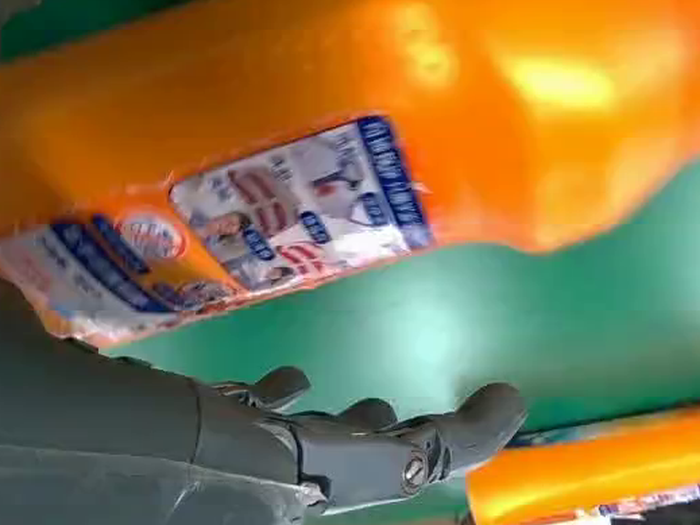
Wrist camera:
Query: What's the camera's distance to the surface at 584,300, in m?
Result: 0.296m.
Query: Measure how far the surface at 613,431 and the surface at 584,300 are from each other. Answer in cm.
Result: 19.6cm.
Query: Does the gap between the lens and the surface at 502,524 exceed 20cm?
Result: Yes.
